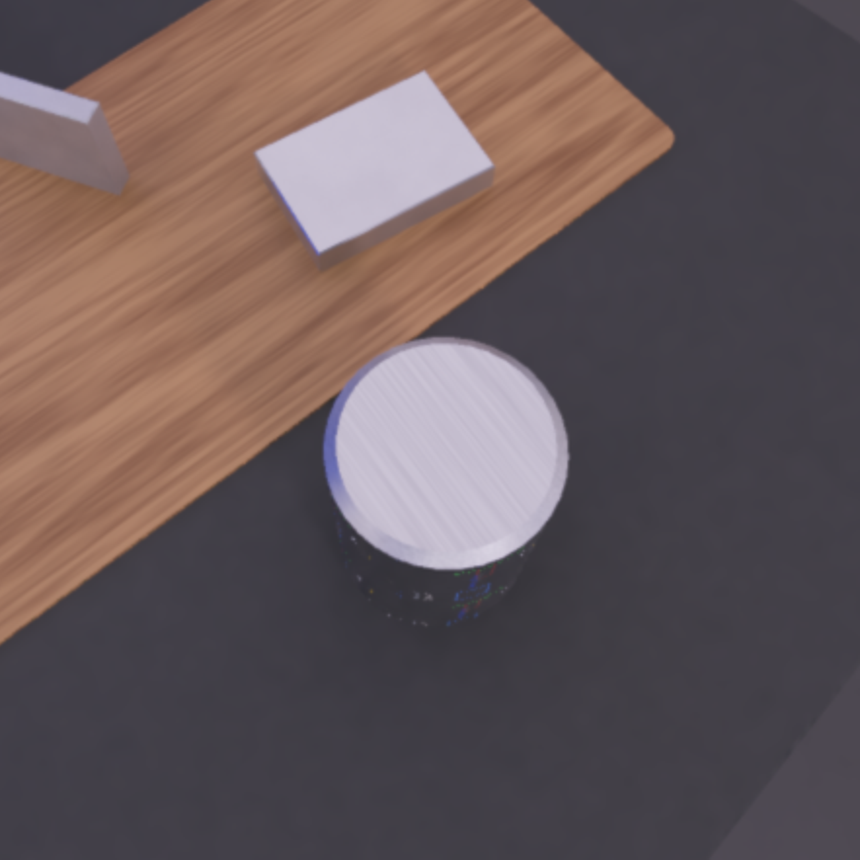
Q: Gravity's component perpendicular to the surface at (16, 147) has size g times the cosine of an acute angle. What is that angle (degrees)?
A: 90
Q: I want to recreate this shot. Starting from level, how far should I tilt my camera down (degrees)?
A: 70
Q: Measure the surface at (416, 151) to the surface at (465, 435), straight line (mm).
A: 190
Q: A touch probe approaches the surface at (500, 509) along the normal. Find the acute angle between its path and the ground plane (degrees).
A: 90
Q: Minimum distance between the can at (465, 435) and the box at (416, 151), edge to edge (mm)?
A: 89
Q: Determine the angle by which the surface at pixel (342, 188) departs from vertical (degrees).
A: 90
